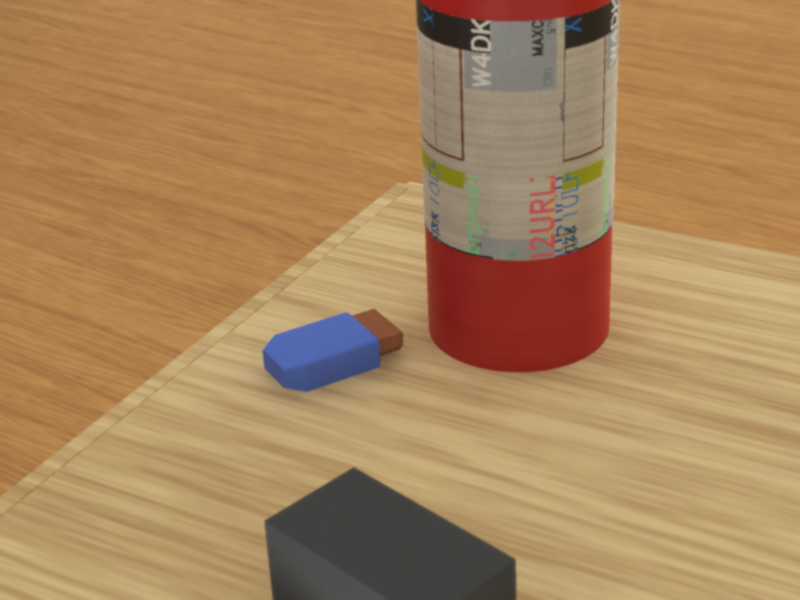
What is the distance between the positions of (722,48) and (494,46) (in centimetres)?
364.0

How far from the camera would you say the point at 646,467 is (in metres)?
0.426

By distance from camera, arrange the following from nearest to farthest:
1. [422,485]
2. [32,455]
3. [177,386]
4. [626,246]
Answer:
[422,485]
[177,386]
[626,246]
[32,455]

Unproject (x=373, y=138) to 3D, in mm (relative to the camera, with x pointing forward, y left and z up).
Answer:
(3494, 62, 376)

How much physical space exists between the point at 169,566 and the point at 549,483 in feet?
0.353

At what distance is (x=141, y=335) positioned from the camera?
2737mm

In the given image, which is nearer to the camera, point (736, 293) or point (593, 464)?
point (593, 464)

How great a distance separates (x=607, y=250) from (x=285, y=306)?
0.116 m

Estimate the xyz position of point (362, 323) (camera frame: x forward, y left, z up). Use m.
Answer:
(0.485, 0.012, -0.008)

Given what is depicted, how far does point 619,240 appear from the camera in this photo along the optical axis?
550mm

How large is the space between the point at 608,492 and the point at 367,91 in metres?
3.394

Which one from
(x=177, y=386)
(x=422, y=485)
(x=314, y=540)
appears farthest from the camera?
(x=177, y=386)

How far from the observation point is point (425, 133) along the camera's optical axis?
456mm

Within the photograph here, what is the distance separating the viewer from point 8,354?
8.850ft

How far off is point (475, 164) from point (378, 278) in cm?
10.0

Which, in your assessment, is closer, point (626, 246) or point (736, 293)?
point (736, 293)

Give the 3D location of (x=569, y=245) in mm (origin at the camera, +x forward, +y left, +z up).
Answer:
(455, -51, 17)

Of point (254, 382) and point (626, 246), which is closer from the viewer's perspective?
point (254, 382)

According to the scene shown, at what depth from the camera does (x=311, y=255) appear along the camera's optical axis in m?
0.549

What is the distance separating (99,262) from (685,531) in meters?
2.689

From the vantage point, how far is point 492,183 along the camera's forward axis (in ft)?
1.453

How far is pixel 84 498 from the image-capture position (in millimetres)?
425

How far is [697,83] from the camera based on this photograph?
3711 mm
